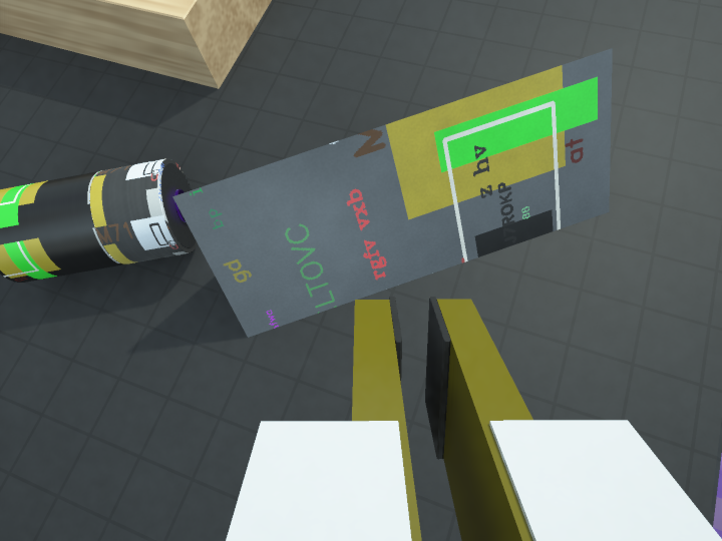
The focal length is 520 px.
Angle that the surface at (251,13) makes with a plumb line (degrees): 0
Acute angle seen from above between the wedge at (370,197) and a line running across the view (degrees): 18
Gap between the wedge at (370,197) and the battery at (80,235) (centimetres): 1.1
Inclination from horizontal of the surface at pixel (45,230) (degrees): 34
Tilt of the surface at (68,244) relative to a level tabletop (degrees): 54
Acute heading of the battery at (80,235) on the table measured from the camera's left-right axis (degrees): 8
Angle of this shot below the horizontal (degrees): 67
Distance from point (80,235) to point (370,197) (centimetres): 9.4
